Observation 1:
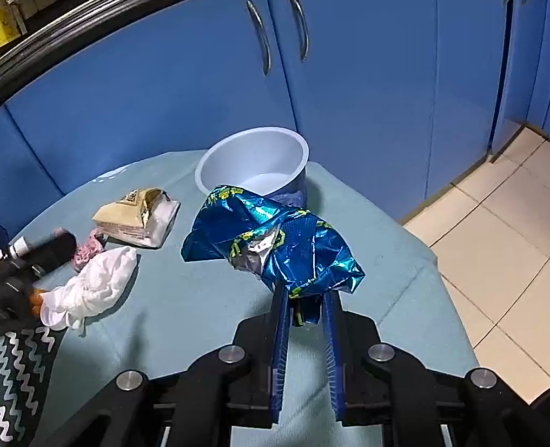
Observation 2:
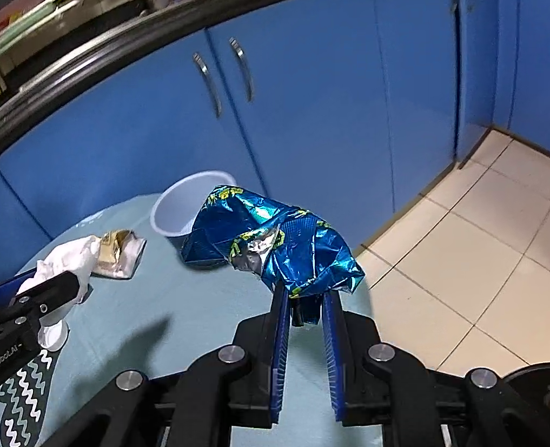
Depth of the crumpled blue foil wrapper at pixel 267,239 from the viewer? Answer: roughly 12.6 centimetres
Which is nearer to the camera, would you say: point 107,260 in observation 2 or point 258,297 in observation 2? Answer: point 258,297 in observation 2
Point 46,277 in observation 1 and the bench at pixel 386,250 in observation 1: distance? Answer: roughly 32.8 centimetres
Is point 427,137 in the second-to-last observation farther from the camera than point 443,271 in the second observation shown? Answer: no
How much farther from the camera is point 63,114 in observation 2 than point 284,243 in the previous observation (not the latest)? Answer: 25.3 centimetres
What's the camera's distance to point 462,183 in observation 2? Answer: roughly 107.3 centimetres
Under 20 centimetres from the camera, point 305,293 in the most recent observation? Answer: yes
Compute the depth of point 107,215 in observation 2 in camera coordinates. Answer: roughly 43.0 centimetres
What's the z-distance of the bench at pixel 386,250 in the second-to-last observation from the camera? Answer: roughly 22.3 centimetres
